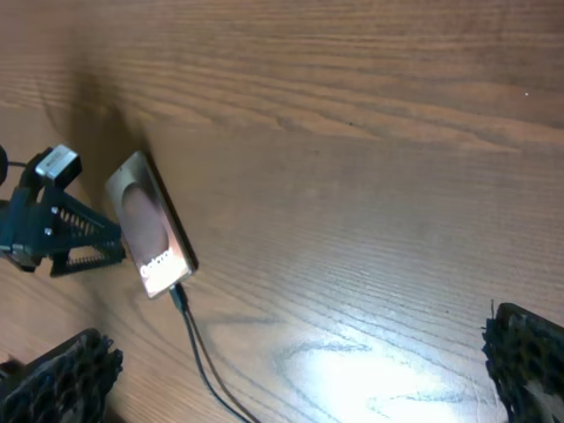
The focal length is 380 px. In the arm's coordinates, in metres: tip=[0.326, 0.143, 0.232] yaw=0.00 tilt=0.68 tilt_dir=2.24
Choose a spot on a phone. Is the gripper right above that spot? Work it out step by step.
Phone: pixel (152, 234)
Going straight down, the gripper lands at: (420, 277)
Gap right in the image ≈ -0.292 m
Gap up in the image ≈ 0.037 m
Image right, in the arm's axes = (cos(yaw), sin(yaw)) = (cos(0.00), sin(0.00)) = (1.000, 0.000)
Image up, in the arm's axes = (-sin(yaw), cos(yaw)) = (0.000, 1.000)
Move = gap right × image right + gap up × image up = -0.292 × (1.000, 0.000) + 0.037 × (0.000, 1.000) = (-0.292, 0.037) m
Goal = tip + move = (0.326, 0.143) + (-0.292, 0.037) = (0.034, 0.180) m
Length of the move = √((-0.292)² + 0.037²) = 0.294 m
Lined up (within 0.02 m)? 0.294 ≥ 0.02, so no
